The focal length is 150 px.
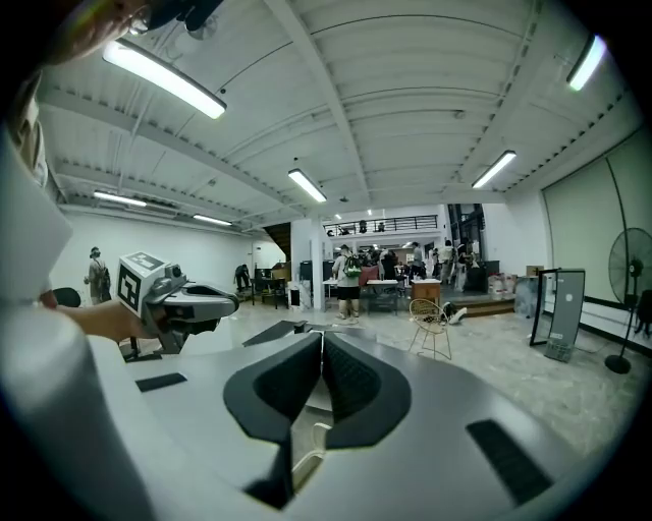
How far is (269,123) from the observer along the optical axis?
1.409 metres

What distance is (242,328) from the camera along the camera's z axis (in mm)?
2915

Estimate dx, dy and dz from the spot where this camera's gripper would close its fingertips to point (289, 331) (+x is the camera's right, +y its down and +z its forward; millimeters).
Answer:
(-267, 502, 1014)

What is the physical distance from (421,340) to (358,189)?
3.270 meters

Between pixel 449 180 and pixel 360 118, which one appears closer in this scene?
pixel 360 118

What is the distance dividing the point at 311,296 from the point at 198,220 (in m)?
4.554

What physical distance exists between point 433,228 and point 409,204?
2.146 meters

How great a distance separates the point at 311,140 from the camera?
5.903 feet

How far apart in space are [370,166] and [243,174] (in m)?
2.260

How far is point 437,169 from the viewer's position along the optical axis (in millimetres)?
2258

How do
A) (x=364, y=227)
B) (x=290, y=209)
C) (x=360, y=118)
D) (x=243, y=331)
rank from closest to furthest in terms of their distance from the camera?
(x=360, y=118), (x=243, y=331), (x=290, y=209), (x=364, y=227)

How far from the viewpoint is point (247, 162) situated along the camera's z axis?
6.916 feet

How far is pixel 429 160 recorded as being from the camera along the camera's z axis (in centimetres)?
204.9

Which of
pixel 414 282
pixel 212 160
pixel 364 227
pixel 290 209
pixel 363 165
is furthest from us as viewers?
pixel 364 227

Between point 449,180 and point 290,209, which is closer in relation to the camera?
point 449,180

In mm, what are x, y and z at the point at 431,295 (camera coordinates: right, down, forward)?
(2407, 815, 3062)

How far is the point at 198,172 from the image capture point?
82.07 inches

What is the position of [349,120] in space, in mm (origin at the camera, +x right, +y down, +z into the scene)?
(290, -1636, 1440)

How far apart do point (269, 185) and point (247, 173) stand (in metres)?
0.625

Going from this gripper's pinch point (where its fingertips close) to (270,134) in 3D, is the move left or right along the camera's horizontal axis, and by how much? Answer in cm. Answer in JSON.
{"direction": "left", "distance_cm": 69.2}

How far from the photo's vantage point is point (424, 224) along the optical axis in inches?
193.28

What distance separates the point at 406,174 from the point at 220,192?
402.9 cm

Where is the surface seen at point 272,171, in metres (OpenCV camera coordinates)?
(-0.947, -1.592, 2.484)

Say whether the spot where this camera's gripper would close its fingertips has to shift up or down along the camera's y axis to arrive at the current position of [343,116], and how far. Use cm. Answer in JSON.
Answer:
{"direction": "up", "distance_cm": 153.2}

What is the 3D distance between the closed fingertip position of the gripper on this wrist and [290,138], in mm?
2363

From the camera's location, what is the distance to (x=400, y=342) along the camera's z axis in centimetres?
207.7

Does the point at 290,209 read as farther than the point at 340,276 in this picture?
Yes
